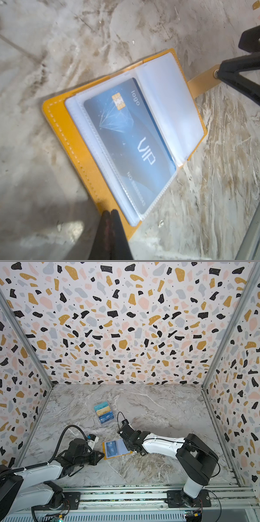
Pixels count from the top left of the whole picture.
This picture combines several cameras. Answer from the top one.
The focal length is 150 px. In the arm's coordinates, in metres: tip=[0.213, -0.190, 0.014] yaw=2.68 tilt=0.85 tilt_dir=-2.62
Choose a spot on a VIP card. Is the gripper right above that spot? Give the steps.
VIP card: pixel (129, 144)
Where the gripper would land: (102, 219)
Gap right in the picture ~ 0.015 m
Gap up in the picture ~ 0.048 m
Picture right, in the arm's axes = (cos(yaw), sin(yaw)) = (cos(2.68), sin(2.68)) = (-0.895, 0.445)
Picture up, in the arm's axes = (-sin(yaw), cos(yaw)) = (-0.445, -0.895)
Move = gap right * picture right + gap up * picture up = 0.015 * (-0.895, 0.445) + 0.048 * (-0.445, -0.895) = (-0.035, -0.036) m
Goal = tip + move = (0.213, -0.190) + (-0.035, -0.036) = (0.178, -0.226) m
Length of the move = sqrt((-0.035)**2 + (-0.036)**2) = 0.050 m
Lined up (within 0.02 m)? 0.050 >= 0.02, so no
